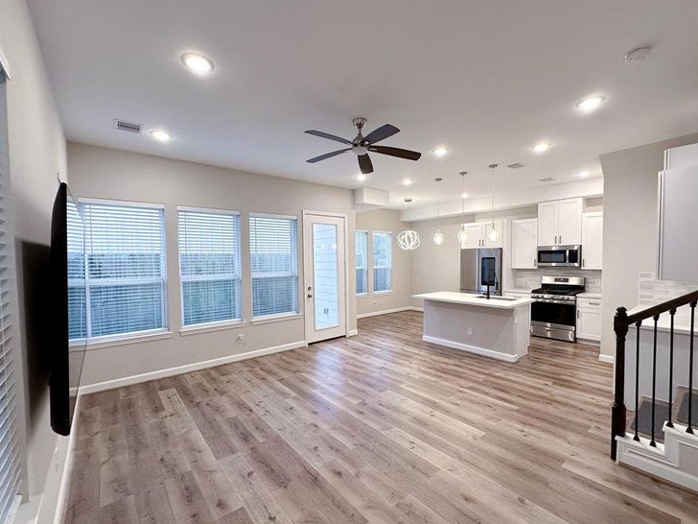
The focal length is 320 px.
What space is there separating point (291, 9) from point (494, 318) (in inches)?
172

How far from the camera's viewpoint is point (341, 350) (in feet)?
17.2

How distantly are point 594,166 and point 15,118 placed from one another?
20.0 feet

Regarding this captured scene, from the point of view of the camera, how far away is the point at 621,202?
4024 mm

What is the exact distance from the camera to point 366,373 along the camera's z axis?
13.7 feet

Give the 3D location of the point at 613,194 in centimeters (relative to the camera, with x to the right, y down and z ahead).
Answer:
(345, -87, 408)

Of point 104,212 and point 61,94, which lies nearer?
point 61,94

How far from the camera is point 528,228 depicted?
6.29m

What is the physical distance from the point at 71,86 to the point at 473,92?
10.4 ft

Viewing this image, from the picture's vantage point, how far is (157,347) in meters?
4.14

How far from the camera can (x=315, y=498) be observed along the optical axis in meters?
2.01

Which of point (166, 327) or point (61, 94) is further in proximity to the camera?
point (166, 327)

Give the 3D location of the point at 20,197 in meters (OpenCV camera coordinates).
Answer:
(-1.46, -0.28, 1.46)

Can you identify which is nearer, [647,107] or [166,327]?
[647,107]

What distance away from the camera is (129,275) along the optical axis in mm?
4015

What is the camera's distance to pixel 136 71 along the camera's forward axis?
236cm

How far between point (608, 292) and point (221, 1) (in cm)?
509

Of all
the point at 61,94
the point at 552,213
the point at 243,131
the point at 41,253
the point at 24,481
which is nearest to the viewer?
the point at 24,481

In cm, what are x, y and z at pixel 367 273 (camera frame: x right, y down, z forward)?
(51, 34, 843)

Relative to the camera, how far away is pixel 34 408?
1472mm

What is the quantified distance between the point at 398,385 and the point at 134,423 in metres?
2.72

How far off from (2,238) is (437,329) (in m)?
5.25

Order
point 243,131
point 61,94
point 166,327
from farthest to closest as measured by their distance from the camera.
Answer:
point 166,327, point 243,131, point 61,94
